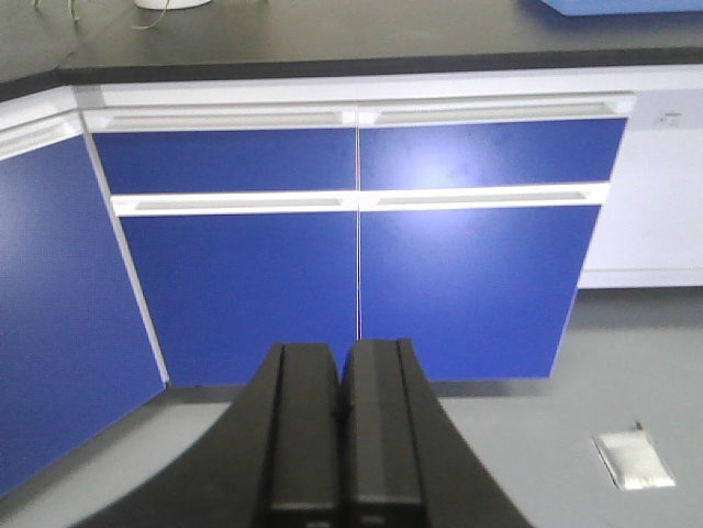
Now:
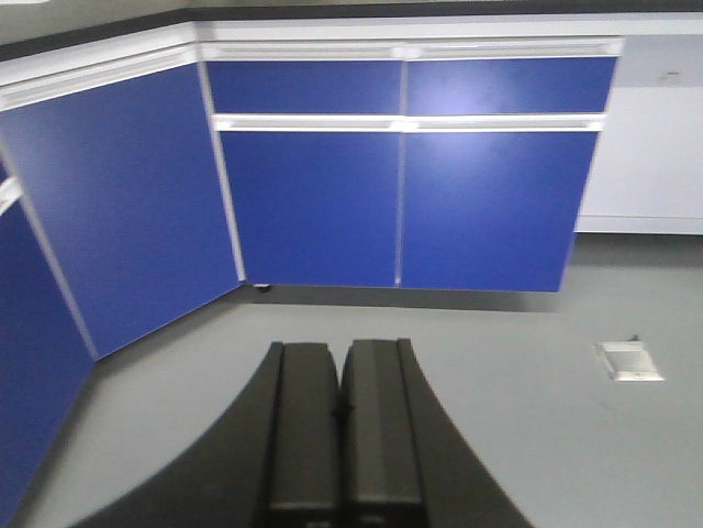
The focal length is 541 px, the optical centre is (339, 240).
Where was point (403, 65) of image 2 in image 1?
[356, 132]
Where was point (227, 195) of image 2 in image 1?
[139, 289]
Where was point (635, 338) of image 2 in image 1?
[637, 426]
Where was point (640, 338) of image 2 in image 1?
[643, 425]
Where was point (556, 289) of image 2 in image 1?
[547, 374]
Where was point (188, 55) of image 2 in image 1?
[68, 127]
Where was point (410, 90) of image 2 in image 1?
[365, 162]
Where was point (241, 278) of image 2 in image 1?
[163, 379]
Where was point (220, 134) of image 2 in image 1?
[120, 221]
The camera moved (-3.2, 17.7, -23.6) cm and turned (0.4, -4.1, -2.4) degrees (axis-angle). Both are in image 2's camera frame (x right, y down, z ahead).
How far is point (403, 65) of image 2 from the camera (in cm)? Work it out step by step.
Match in image 1: (356, 132)
Lens distortion: small
Corrected for the turn = (356, 132) rotated by (-0.4, 4.1, 2.4) degrees = (399, 137)
Shift in y = 137 − 65 = 72 px
Pixels from centre = 137 − 240 = -103 px
Depth = (focal length × move down − pixels from centre × move ahead) / shift = (541 × 17.7 − (-103) × (-23.6)) / 72 = (9575.7 − 2430.8) / 72 = 7144.9 / 72 = 99.2 cm
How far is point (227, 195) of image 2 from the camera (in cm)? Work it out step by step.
Match in image 1: (139, 289)
Lens distortion: small
Corrected for the turn = (139, 289) rotated by (-0.4, 4.1, 2.4) degrees = (180, 284)
Shift in y = 284 − 195 = 89 px
Pixels from centre = 284 − 240 = 44 px
Depth = (focal length × move down − pixels from centre × move ahead) / shift = (541 × 17.7 − 44 × (-23.6)) / 89 = (9575.7 − (-1038.4)) / 89 = 10614.1 / 89 = 119.3 cm
